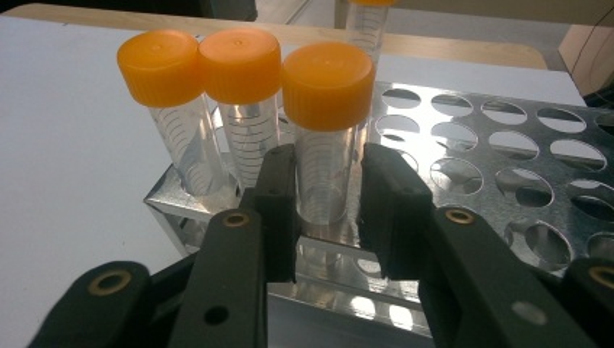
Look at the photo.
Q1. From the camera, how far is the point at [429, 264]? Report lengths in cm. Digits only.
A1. 7.6

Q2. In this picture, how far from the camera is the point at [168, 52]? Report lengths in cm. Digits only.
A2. 7.8

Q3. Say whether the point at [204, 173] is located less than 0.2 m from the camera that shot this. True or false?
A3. true

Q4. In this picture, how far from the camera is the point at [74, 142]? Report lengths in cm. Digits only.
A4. 25.3

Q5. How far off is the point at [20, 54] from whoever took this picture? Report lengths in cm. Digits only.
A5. 36.2

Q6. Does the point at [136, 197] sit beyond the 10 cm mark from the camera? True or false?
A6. true

